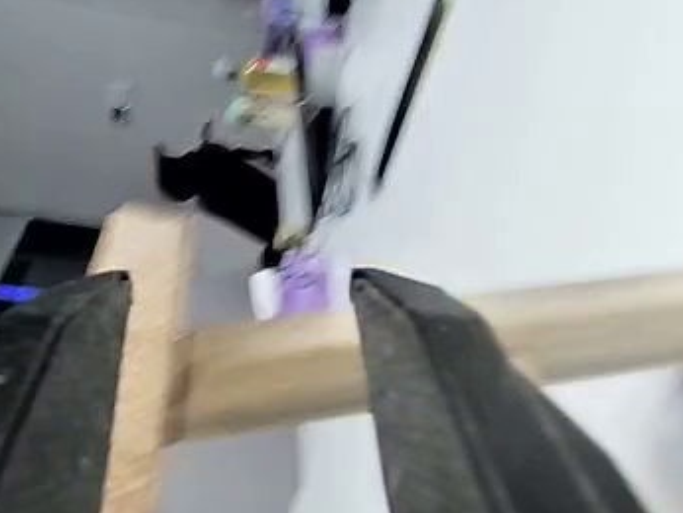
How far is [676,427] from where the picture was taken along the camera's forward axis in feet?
0.84

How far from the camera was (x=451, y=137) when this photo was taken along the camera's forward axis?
0.51 metres

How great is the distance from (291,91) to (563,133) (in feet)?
2.96

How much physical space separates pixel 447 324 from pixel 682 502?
0.733 feet

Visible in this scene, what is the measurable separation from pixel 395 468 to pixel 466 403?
19 millimetres

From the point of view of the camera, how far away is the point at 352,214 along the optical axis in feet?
2.50

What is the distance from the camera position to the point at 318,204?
91.8 centimetres

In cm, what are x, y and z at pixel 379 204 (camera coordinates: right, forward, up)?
(4.0, 66.3, 5.7)

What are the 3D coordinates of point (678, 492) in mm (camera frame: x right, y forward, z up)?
(127, 251, -90)

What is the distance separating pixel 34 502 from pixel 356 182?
71.1 centimetres

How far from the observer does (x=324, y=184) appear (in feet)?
2.99

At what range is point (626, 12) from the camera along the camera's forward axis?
1.051 feet

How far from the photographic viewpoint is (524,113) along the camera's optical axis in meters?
0.40

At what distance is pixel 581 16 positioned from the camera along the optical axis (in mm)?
355

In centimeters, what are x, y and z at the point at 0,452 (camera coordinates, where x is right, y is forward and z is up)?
(-3.3, 5.5, -1.9)

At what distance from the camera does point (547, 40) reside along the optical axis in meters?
0.39
